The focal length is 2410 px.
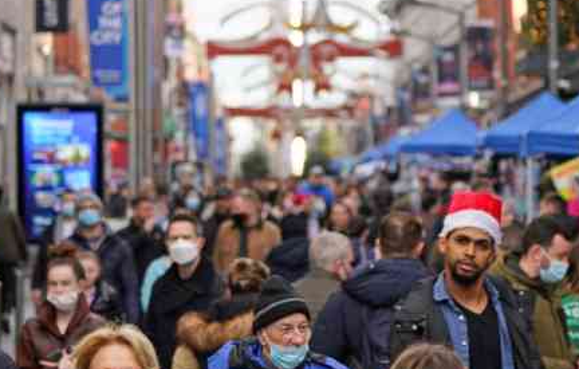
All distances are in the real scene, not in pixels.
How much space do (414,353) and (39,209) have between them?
28871 millimetres

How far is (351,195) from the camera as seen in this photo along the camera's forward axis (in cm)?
3453

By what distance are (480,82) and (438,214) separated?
133 feet

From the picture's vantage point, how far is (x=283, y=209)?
3463 centimetres

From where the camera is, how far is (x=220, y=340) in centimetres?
1072

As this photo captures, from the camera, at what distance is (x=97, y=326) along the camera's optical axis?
1126 centimetres

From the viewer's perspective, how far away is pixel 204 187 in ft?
262

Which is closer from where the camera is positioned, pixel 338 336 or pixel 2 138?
pixel 338 336

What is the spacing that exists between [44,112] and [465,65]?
34034 millimetres

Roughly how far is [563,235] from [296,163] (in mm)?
55591

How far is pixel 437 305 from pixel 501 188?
111ft

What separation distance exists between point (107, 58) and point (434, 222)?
32.6 m

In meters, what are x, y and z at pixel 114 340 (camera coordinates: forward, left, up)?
(7.13, 0.52, -0.46)

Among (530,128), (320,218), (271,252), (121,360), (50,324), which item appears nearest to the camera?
(121,360)

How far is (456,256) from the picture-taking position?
9.27 metres

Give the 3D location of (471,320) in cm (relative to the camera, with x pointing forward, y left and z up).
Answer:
(933, -70, -52)

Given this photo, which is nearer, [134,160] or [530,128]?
[530,128]

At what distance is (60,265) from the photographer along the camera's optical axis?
11.3 meters

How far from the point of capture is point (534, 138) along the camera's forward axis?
2832 centimetres

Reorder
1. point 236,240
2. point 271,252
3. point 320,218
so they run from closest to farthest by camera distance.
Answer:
point 271,252, point 236,240, point 320,218

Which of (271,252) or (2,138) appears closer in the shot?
(271,252)

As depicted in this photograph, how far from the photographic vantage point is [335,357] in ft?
33.0

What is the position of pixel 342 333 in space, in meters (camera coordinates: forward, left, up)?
(10.07, -0.22, -0.62)
